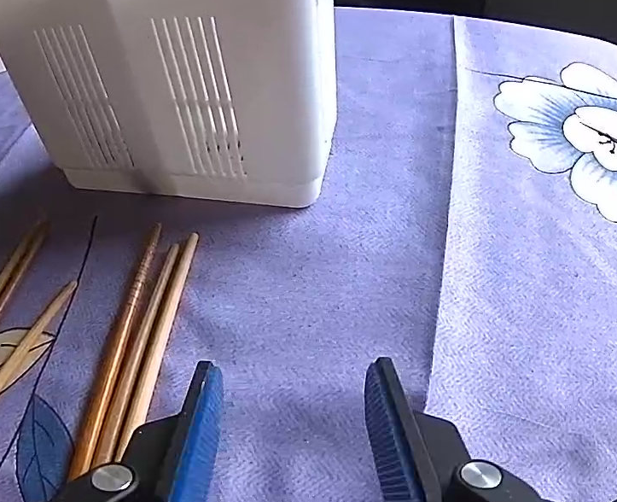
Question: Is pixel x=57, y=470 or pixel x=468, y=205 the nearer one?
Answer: pixel x=57, y=470

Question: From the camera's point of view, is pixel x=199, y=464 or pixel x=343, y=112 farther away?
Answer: pixel x=343, y=112

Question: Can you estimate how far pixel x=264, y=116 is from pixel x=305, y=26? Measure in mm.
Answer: 41 mm

